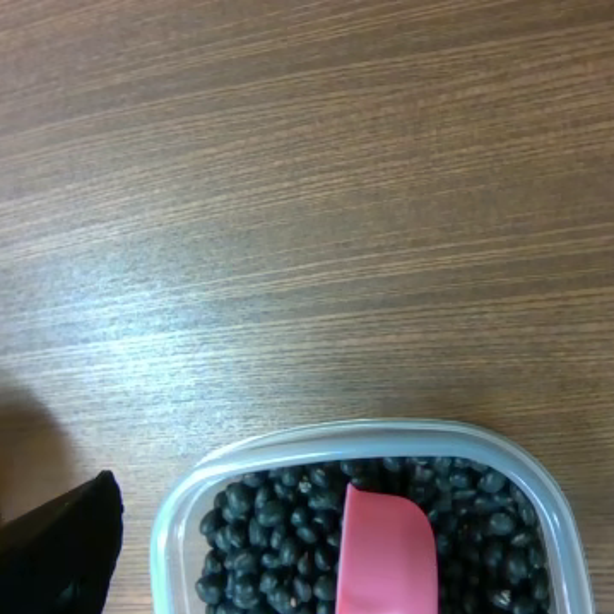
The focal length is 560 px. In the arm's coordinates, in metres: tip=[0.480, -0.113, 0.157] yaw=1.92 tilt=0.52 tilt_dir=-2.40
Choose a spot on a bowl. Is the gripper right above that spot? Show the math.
Bowl: pixel (368, 436)
Where the gripper would land: (453, 422)
Gap right in the picture ≈ -0.030 m
Gap up in the picture ≈ -0.005 m
Picture right, in the arm's axes = (cos(yaw), sin(yaw)) = (cos(1.92), sin(1.92)) = (-0.342, 0.940)
Picture up, in the arm's axes = (-sin(yaw), cos(yaw)) = (-0.940, -0.342)
Move = gap right × picture right + gap up × picture up = -0.030 × (-0.342, 0.940) + (-0.005) × (-0.940, -0.342) = (0.015, -0.026) m
New position = tip + move = (0.480, -0.113) + (0.015, -0.026) = (0.495, -0.139) m
Length of the move = √(0.015² + (-0.026)²) = 0.030 m
Lined up (within 0.02 m)? 0.030 ≥ 0.02, so no
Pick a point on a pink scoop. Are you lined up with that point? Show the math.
Pink scoop: pixel (387, 587)
Where the gripper would land: (453, 422)
Gap right in the picture ≈ -0.021 m
Gap up in the picture ≈ -0.055 m
Picture right, in the arm's axes = (cos(yaw), sin(yaw)) = (cos(1.92), sin(1.92)) = (-0.342, 0.940)
Picture up, in the arm's axes = (-sin(yaw), cos(yaw)) = (-0.940, -0.342)
Move = gap right × picture right + gap up × picture up = -0.021 × (-0.342, 0.940) + (-0.055) × (-0.940, -0.342) = (0.059, -0.001) m
New position = tip + move = (0.480, -0.113) + (0.059, -0.001) = (0.539, -0.114) m
Length of the move = √(0.059² + (-0.001)²) = 0.059 m
Lined up (within 0.02 m)? 0.059 ≥ 0.02, so no
